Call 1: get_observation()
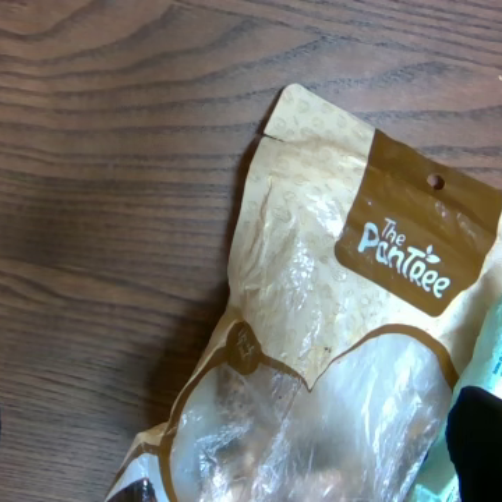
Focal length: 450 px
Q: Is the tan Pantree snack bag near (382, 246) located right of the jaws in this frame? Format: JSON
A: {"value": true}
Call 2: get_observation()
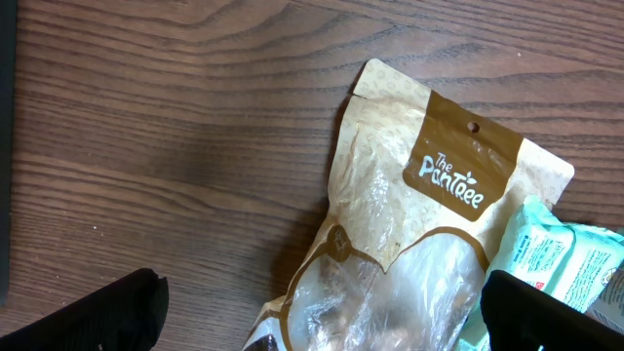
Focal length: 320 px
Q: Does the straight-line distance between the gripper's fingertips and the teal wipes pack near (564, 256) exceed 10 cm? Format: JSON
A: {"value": true}
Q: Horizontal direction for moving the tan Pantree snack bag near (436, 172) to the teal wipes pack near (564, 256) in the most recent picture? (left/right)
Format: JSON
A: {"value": "right"}
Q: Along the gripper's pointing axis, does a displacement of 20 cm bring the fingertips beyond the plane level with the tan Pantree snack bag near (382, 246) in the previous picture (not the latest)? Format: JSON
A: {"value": true}
